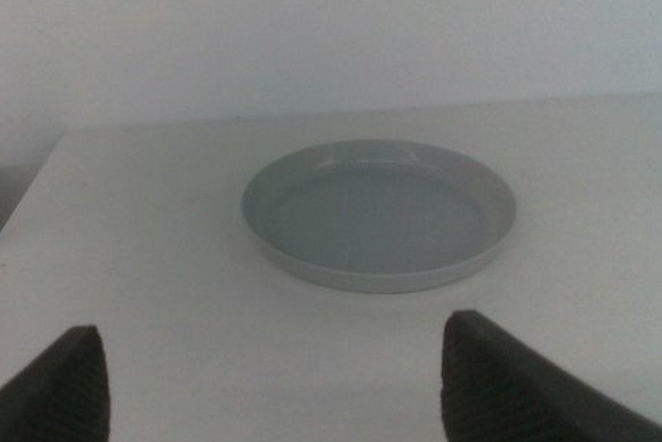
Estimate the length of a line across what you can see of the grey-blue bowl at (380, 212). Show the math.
True span ≈ 18.1 cm
Edges: (243, 216), (514, 216)
Span in pixels = 514 - 243 = 271 px
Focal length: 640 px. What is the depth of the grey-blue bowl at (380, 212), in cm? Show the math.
Distance from the camera = focal length · true span / span in pixels = 640 · 18.1 / 271 = 42.7 cm
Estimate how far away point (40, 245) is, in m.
0.460
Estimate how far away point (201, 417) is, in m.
0.312
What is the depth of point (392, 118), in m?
0.616
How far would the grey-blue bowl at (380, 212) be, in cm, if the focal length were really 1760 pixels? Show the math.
Distance from the camera = focal length · true span / span in pixels = 1760 · 18.1 / 271 = 117.5 cm
